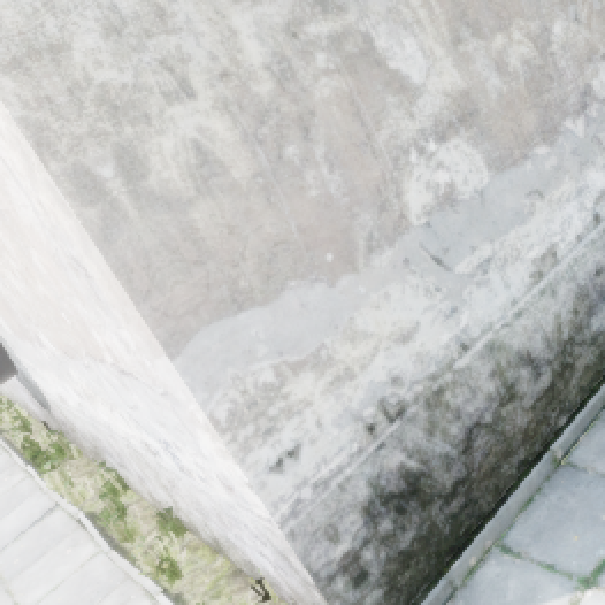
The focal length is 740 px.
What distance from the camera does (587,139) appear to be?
7.05m

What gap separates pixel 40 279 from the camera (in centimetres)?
685

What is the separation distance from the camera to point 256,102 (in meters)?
5.27

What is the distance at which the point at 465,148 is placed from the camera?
6249 mm

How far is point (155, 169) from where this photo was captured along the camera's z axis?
4.96m

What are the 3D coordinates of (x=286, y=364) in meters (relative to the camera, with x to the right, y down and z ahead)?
(-0.07, 0.43, 5.51)

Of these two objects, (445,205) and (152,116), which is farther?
(445,205)

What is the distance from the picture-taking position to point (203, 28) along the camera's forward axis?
199 inches

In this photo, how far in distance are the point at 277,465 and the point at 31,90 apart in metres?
2.93

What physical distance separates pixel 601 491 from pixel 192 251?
12.7 feet

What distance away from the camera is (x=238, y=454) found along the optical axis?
5.36 m

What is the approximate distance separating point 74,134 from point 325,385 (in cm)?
244

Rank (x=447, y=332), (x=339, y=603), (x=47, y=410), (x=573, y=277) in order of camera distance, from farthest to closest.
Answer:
(x=47, y=410), (x=573, y=277), (x=447, y=332), (x=339, y=603)

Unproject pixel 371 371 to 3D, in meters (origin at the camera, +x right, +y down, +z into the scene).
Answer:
(0.58, 0.52, 5.88)

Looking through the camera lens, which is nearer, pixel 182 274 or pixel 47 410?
pixel 182 274

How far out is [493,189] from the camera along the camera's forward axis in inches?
253

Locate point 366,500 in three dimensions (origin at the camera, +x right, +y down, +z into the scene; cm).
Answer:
(55, 152, 591)

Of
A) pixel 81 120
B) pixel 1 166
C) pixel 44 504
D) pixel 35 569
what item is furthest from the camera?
pixel 44 504

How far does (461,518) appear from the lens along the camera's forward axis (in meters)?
6.41

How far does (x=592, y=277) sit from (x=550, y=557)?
285 cm

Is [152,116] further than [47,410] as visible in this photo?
No

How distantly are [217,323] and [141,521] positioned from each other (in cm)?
520

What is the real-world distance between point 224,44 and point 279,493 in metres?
3.18
